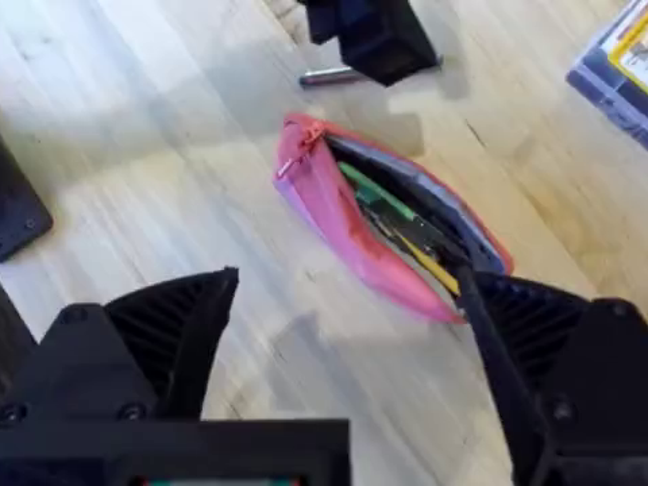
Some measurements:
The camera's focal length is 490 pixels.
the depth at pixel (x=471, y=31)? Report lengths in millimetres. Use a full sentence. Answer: From the lens, pixel (x=471, y=31) is about 487 millimetres away.
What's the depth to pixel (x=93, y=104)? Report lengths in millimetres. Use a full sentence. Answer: The image puts pixel (x=93, y=104) at a depth of 492 millimetres.
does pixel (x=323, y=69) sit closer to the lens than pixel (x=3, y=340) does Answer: yep
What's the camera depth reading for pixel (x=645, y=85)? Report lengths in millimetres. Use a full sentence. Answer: The image puts pixel (x=645, y=85) at a depth of 437 millimetres.
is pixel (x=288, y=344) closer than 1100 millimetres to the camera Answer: yep
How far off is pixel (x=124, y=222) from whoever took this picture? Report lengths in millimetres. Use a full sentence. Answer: From the look of it, pixel (x=124, y=222) is 478 millimetres from the camera.
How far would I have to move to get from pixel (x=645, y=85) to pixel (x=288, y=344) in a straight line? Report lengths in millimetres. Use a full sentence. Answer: A string stretched from pixel (x=645, y=85) to pixel (x=288, y=344) would measure 405 millimetres.
